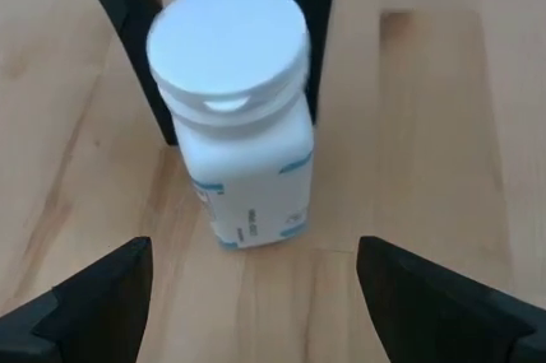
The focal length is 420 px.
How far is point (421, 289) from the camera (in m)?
0.077
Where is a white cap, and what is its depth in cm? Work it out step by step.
Pixel: (227, 41)
Endpoints: (151, 66), (307, 37)
Apparent size = sqrt((307 - 151)^2 + (66 - 37)^2) = 159 px
Real size ≈ 3.7 cm
Depth = focal length * real size / apparent size = 420 * 3.7 / 159 = 9.8 cm
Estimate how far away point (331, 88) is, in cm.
19.0
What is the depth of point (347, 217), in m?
0.161
